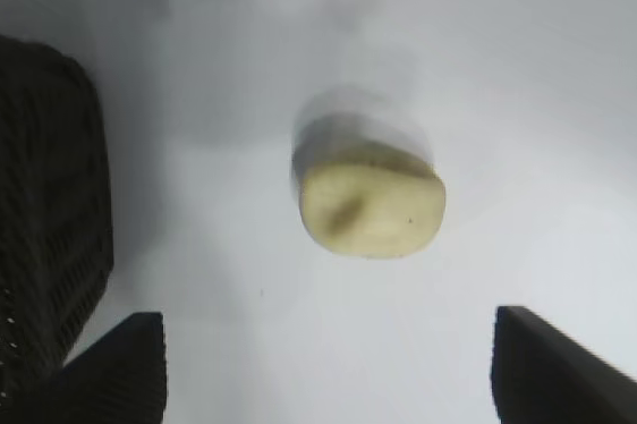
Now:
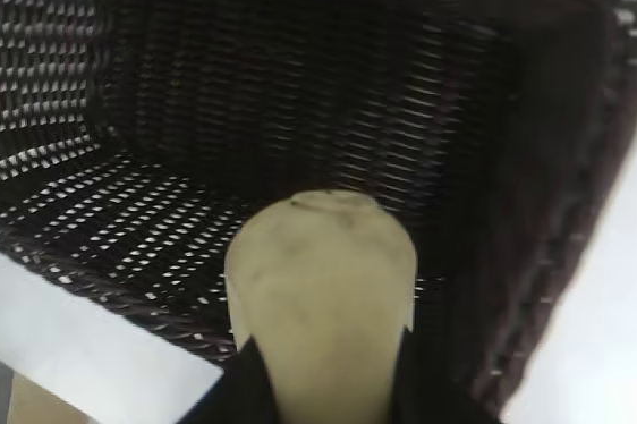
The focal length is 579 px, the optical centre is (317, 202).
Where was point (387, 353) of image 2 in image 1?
moved
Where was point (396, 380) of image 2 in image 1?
on the gripper
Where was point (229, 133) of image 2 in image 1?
out of view
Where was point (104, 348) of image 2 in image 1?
out of view
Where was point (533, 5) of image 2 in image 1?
out of view
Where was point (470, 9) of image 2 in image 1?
out of view
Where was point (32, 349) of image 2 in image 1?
out of view
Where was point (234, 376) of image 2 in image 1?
on the gripper
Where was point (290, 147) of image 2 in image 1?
out of view
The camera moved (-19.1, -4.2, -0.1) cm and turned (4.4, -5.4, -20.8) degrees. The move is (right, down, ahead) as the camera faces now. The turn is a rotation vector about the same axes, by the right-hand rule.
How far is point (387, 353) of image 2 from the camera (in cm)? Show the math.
In image 1: it moved, so can't triangulate
Estimated depth ≈ 9.4 cm
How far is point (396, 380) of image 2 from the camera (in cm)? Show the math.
In image 1: it moves with the camera, so can't triangulate
Estimated depth ≈ 8.9 cm
